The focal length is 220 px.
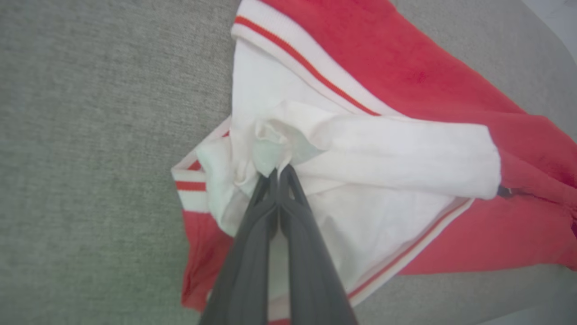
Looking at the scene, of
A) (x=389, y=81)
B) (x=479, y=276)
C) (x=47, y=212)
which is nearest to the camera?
(x=47, y=212)

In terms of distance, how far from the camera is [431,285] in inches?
6.40

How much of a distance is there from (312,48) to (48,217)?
0.462 ft

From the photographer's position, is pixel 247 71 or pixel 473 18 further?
pixel 473 18

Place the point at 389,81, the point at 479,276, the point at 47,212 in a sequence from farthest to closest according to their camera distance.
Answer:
the point at 479,276 > the point at 389,81 > the point at 47,212

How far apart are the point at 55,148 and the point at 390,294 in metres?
0.201

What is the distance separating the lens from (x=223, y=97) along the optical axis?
0.110m

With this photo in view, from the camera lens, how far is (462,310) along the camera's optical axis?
6.90 inches

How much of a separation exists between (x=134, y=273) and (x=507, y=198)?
0.865 ft

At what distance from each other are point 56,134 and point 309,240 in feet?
0.347

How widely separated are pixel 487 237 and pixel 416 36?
161mm

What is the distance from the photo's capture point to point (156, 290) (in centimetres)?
9.4

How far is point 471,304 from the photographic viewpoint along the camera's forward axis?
179 mm

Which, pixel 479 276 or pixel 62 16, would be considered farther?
pixel 479 276

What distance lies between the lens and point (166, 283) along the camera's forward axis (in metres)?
0.095

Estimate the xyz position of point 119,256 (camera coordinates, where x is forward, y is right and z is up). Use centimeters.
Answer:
(8.9, -7.0, -4.2)

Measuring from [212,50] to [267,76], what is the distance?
1.18 inches

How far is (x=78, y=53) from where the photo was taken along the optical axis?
0.288ft

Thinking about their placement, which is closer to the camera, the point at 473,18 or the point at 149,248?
the point at 149,248

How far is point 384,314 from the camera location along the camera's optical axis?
0.481ft

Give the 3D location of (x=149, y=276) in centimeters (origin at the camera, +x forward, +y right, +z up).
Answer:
(9.3, -5.9, -5.2)

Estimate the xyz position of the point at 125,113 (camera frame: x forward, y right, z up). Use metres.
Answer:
(0.093, -0.069, 0.018)

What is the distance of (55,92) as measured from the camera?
8.4 centimetres
